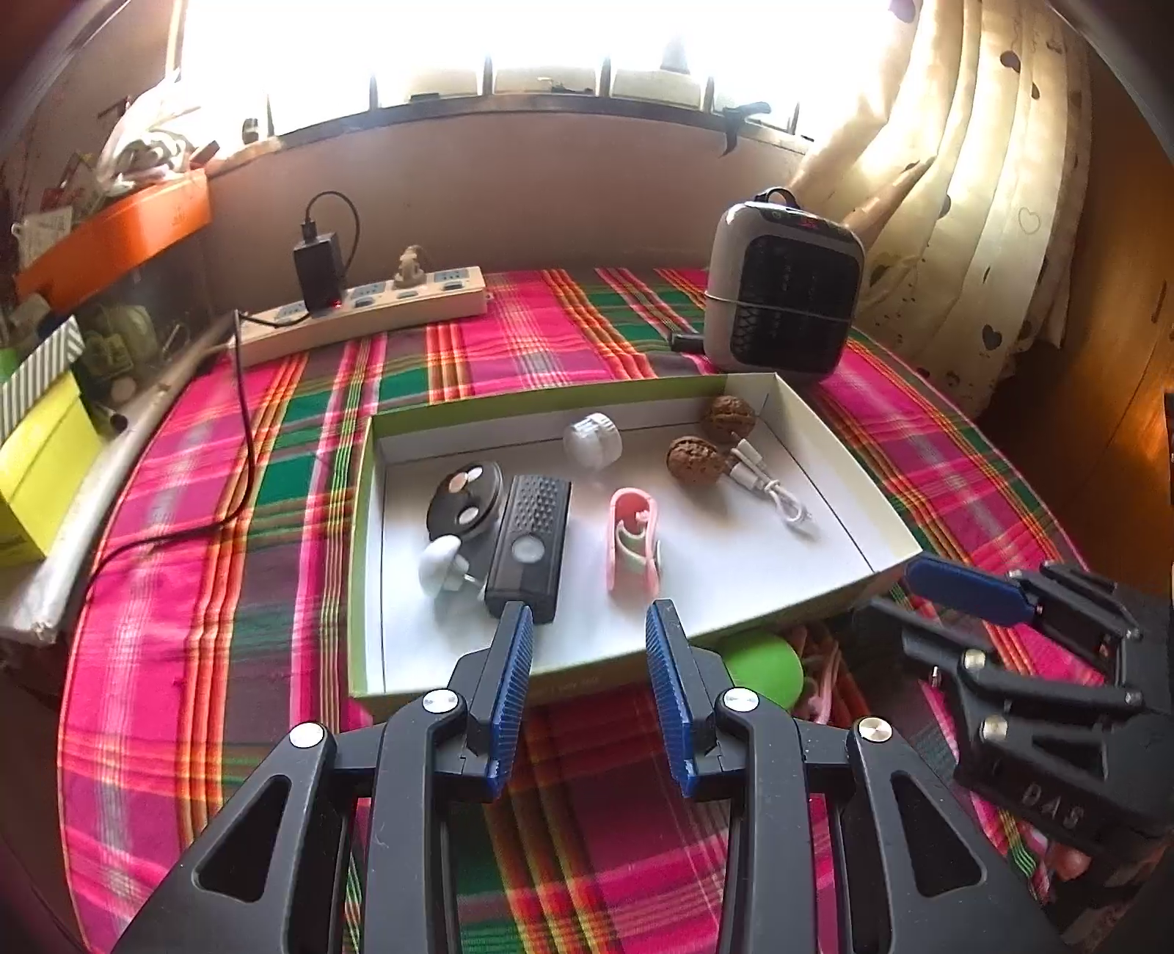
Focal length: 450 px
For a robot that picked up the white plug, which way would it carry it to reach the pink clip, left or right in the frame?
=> Right
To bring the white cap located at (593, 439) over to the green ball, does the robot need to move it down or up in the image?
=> Down
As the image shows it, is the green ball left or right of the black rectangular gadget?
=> Right
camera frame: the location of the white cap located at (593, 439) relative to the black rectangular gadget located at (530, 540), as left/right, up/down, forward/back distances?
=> Right by 2.5cm, up by 4.5cm, forward by 4.2cm
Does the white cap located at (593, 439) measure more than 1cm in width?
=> Yes
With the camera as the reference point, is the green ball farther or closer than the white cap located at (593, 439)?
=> Closer
